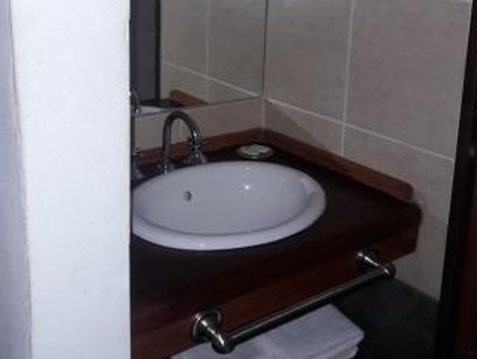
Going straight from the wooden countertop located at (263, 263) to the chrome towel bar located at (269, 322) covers 0.09 m.
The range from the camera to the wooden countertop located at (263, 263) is 1.42 m.
